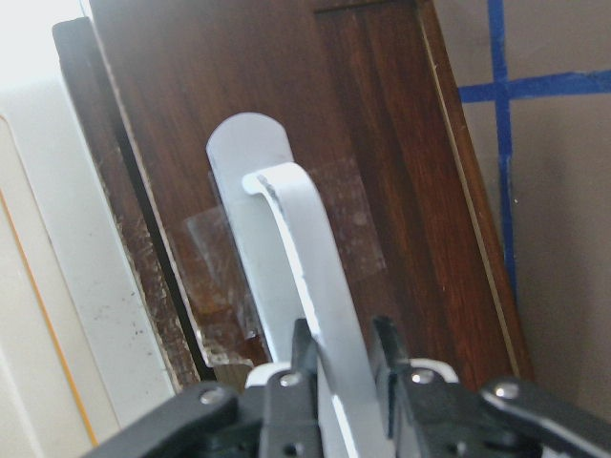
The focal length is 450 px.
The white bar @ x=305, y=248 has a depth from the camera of 133mm.
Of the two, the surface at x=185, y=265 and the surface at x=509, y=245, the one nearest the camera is the surface at x=185, y=265.
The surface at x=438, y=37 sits 263mm from the camera.
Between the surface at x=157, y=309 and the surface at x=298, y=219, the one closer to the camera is the surface at x=298, y=219.
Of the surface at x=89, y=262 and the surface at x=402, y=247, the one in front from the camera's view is the surface at x=89, y=262.
